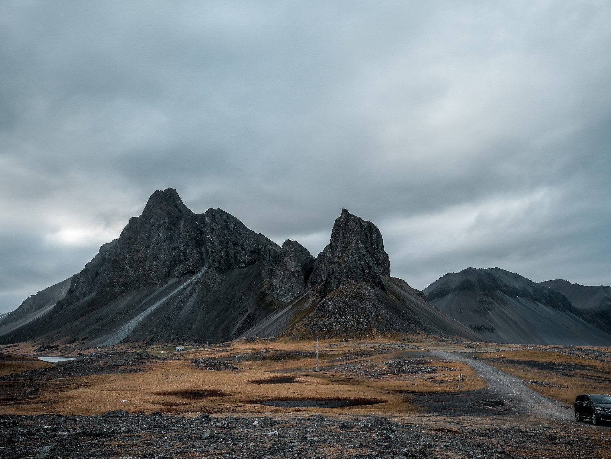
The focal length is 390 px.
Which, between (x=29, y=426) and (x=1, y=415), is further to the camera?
(x=1, y=415)

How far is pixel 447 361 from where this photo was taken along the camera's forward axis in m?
75.1

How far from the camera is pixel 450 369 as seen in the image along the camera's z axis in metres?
65.9

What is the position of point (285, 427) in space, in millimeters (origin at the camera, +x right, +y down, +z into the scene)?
(-1139, 12666, 24840)

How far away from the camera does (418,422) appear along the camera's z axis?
27636mm

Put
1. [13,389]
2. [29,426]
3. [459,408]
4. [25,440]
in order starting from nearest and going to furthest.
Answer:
[25,440] < [29,426] < [459,408] < [13,389]

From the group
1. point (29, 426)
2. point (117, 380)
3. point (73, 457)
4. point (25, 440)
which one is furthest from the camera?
point (117, 380)

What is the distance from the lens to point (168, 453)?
17278 mm

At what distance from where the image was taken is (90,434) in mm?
21451

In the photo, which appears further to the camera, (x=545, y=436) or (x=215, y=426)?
(x=215, y=426)

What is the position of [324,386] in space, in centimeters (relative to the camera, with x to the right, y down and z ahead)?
(293, 2260, 5512)

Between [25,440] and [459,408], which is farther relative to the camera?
[459,408]

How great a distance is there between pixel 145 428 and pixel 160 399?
21692mm

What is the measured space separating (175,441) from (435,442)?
13028mm

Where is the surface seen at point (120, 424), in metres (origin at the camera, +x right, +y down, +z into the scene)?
(-11.56, 12.54, 25.80)

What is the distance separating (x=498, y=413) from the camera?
109 ft

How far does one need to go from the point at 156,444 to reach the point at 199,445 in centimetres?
213

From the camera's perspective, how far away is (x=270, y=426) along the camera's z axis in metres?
25.4

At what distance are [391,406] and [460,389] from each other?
1369cm

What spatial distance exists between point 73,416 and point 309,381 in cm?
3740

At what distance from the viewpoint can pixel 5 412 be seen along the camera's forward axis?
34283mm

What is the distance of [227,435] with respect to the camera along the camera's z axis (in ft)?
70.6

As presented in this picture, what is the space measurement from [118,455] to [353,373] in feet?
203
